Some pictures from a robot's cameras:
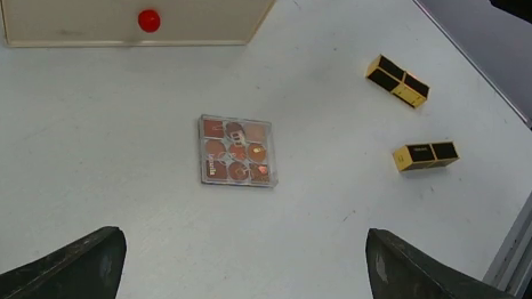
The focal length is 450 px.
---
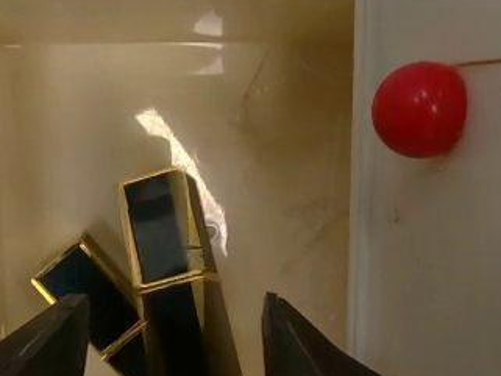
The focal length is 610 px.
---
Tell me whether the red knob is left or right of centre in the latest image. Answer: right
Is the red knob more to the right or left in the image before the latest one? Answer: left
